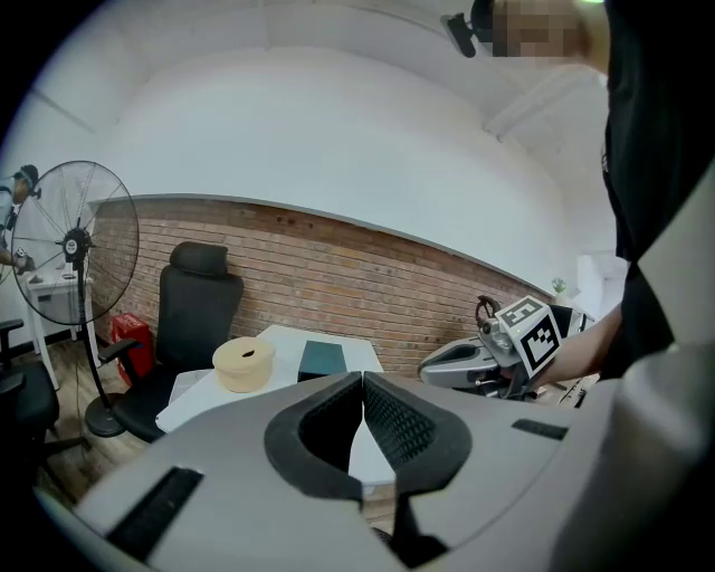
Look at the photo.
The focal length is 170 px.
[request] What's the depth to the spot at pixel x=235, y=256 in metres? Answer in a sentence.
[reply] I'd estimate 0.895 metres.
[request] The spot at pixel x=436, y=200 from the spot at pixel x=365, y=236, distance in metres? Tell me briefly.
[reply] About 0.522 metres, straight-line.
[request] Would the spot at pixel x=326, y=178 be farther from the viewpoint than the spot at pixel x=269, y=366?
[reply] yes
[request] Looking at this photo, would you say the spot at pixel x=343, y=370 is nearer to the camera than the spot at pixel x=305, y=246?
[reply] yes
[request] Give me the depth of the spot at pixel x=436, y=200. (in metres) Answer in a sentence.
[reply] I'd say 0.968 metres.
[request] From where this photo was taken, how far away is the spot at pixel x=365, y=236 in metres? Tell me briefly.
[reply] Around 1.035 metres.
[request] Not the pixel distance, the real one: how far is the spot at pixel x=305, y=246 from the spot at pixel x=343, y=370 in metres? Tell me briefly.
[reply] Best guess: 0.745 metres.
